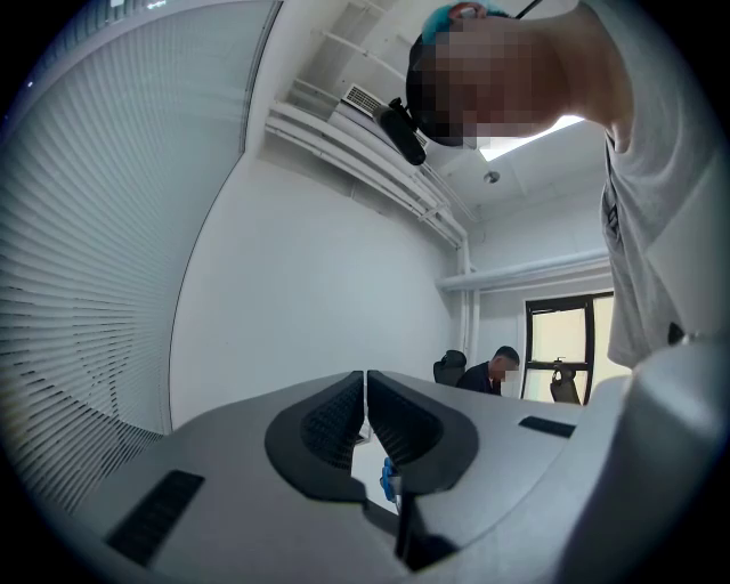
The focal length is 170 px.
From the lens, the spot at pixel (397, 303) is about 1.92 m away.
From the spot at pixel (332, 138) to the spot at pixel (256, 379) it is 2.05 m.
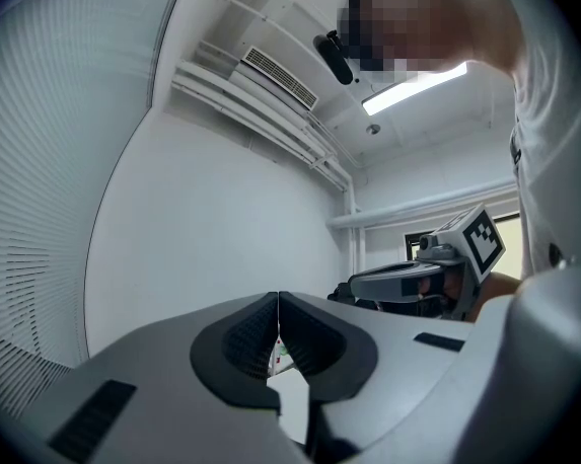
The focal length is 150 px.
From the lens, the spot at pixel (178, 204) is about 1.06 m away.
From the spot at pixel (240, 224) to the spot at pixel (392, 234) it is 2.28 m.
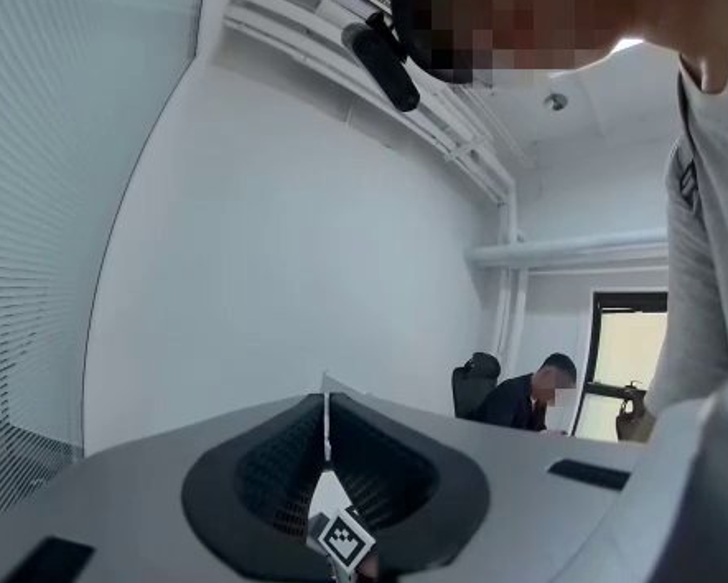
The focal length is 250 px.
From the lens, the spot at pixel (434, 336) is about 2.16 m away.
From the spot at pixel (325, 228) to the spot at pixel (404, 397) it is 1.46 m.
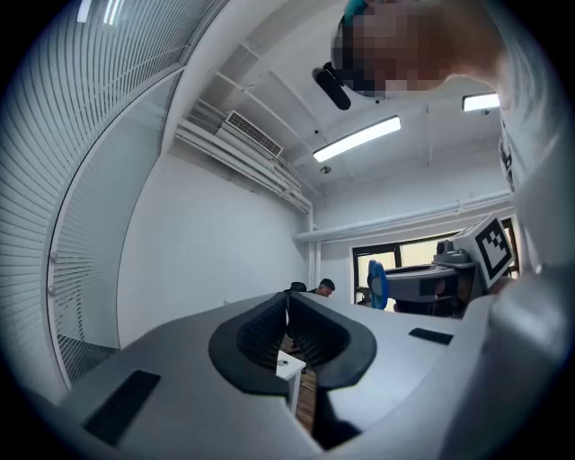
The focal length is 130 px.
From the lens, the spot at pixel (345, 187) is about 2.81 m away.
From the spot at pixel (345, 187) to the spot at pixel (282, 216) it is 1.54 m.
